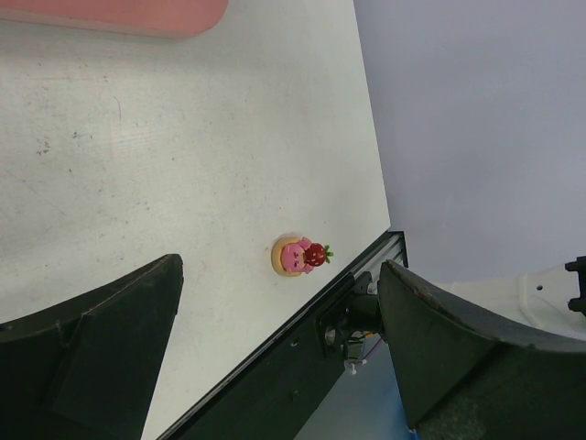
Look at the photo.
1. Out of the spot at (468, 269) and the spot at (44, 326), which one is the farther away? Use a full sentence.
Out of the spot at (468, 269) and the spot at (44, 326), the one further from the camera is the spot at (468, 269).
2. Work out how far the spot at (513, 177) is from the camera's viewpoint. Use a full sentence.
The camera sees the spot at (513, 177) at a depth of 68.6 cm.
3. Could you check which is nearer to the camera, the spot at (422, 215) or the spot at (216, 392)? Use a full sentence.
Of the spot at (216, 392) and the spot at (422, 215), the one nearer the lens is the spot at (216, 392).
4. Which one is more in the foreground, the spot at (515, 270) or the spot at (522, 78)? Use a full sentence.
Depth-wise, of the spot at (515, 270) and the spot at (522, 78), the nearer is the spot at (522, 78).
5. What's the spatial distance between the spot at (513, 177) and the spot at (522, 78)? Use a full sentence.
The straight-line distance between the spot at (513, 177) and the spot at (522, 78) is 17.8 cm.
